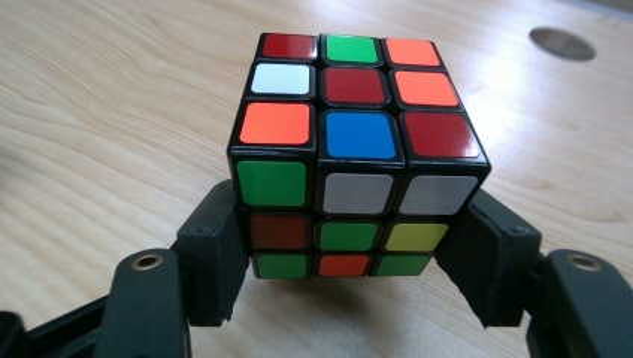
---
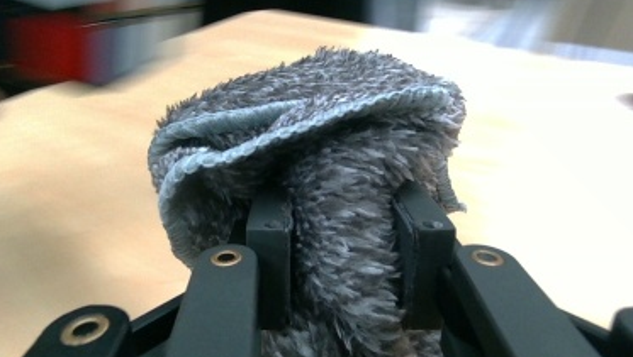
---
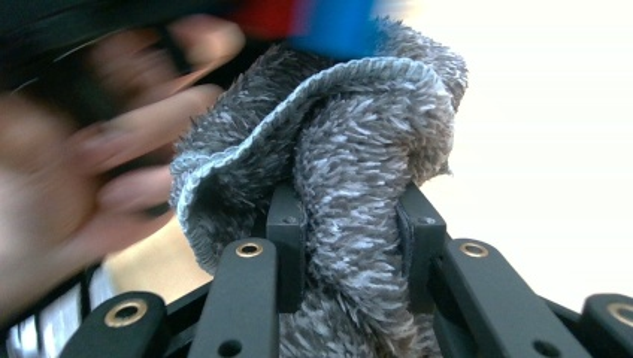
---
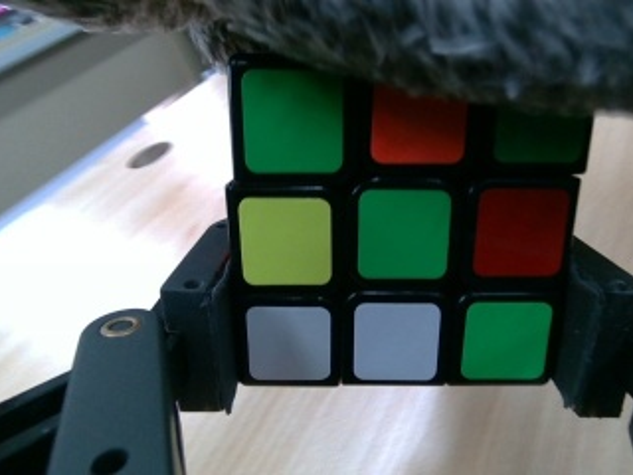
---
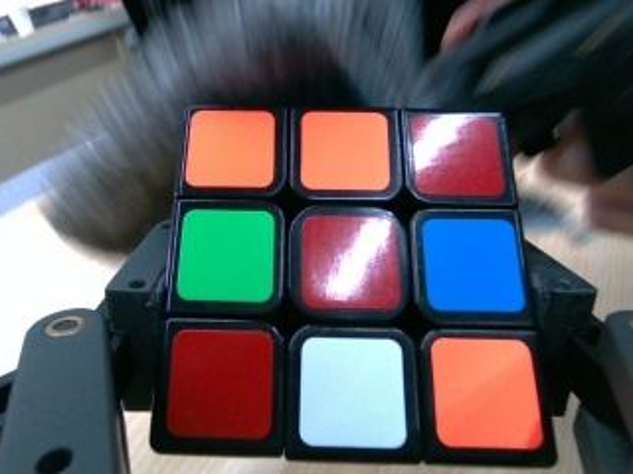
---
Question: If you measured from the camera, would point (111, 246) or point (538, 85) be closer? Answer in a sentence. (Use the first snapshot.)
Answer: Between point (111, 246) and point (538, 85), the lens is nearest to point (111, 246).

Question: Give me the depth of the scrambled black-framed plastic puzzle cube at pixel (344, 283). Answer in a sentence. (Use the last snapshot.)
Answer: In camera coordinates, the scrambled black-framed plastic puzzle cube at pixel (344, 283) has a depth of 78 millimetres.

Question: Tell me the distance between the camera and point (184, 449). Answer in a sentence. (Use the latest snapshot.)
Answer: Relative to the camera, point (184, 449) sits at a depth of 70 millimetres.

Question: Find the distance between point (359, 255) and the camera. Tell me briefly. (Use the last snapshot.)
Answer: Point (359, 255) has a depth from the camera of 80 millimetres.

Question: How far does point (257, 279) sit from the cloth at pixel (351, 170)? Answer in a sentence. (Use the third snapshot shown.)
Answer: Measured in 3D, the distance from the cloth at pixel (351, 170) to point (257, 279) is 36 millimetres.

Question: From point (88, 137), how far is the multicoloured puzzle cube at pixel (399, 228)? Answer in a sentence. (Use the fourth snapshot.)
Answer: The direct distance between point (88, 137) and the multicoloured puzzle cube at pixel (399, 228) works out to 1675 millimetres.

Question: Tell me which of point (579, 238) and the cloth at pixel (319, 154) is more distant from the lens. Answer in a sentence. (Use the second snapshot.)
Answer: Between point (579, 238) and the cloth at pixel (319, 154), the greater distance from the camera belongs to point (579, 238).

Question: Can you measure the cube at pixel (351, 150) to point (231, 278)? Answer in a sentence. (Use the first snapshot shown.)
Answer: The distance from the cube at pixel (351, 150) to point (231, 278) is 41 millimetres.

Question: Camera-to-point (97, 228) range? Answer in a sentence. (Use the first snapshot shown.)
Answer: From the look of it, point (97, 228) is 128 millimetres from the camera.

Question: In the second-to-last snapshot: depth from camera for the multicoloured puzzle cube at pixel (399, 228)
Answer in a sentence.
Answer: The depth of the multicoloured puzzle cube at pixel (399, 228) is 77 millimetres.

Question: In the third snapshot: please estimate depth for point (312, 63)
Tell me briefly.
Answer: The range from the camera to point (312, 63) is 97 millimetres.

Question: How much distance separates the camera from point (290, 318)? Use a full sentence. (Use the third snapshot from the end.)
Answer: The distance between the camera and point (290, 318) comes out to 80 millimetres.

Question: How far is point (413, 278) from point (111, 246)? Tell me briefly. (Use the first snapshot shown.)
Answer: The Euclidean distance from point (413, 278) to point (111, 246) measures 117 millimetres.

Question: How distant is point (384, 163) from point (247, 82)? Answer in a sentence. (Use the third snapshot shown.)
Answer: The direct distance between point (247, 82) and point (384, 163) works out to 47 millimetres.

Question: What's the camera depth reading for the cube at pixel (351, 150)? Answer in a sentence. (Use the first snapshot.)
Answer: The z-distance from the camera to the cube at pixel (351, 150) is 67 millimetres.

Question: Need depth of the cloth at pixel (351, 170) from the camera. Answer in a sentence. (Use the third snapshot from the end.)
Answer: In camera coordinates, the cloth at pixel (351, 170) has a depth of 82 millimetres.

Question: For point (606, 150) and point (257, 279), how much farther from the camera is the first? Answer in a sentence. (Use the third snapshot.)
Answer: The offset in depth of point (606, 150) relative to point (257, 279) is 127 millimetres.

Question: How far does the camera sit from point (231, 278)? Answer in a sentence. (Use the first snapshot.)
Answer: From the look of it, point (231, 278) is 76 millimetres from the camera.

